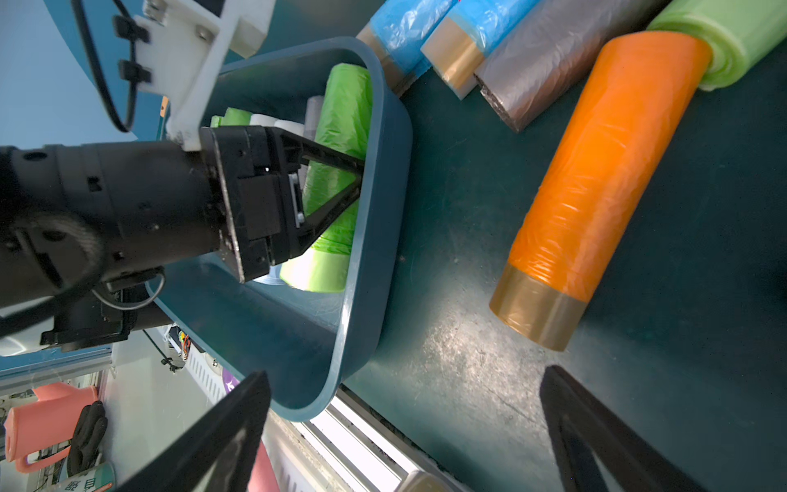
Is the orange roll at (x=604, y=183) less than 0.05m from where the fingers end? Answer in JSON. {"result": false}
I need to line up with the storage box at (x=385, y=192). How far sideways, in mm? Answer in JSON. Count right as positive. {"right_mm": -10}
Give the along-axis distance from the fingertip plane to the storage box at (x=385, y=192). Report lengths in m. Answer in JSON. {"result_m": 0.117}
